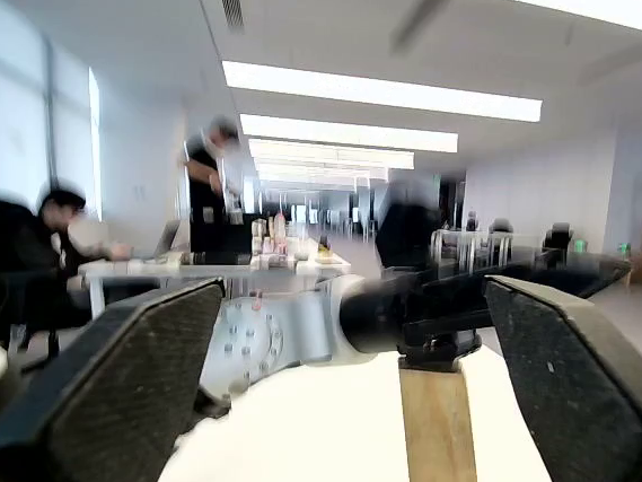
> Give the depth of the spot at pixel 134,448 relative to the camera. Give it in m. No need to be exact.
0.06m
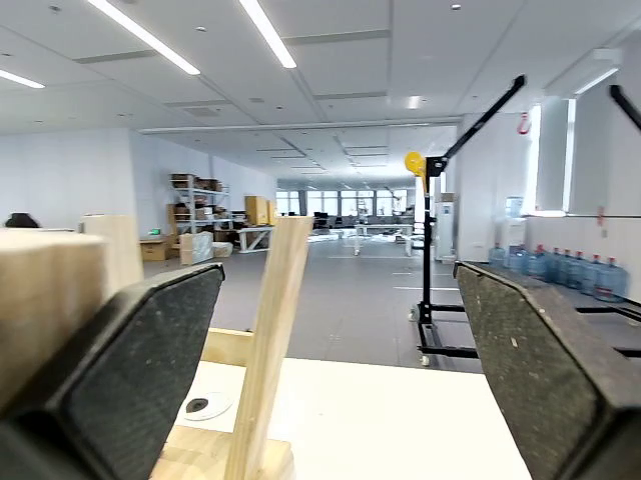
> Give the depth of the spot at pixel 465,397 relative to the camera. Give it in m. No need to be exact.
0.39m
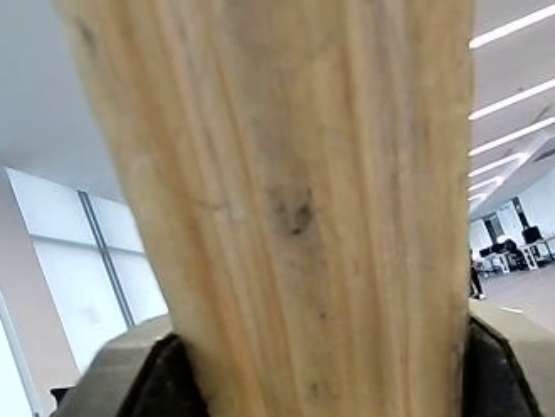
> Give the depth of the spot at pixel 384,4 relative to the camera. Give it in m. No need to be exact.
0.06m
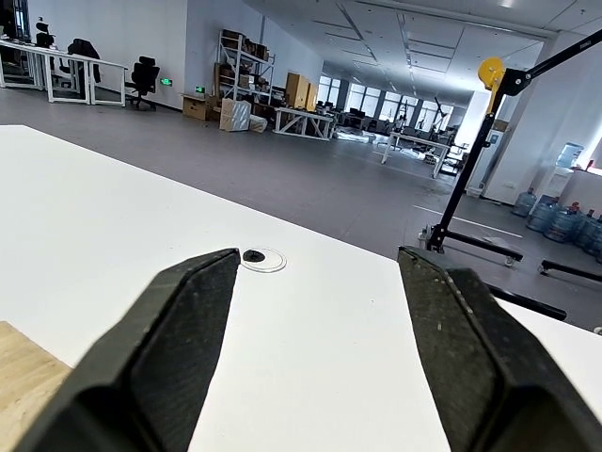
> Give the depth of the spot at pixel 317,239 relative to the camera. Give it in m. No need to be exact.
0.45m
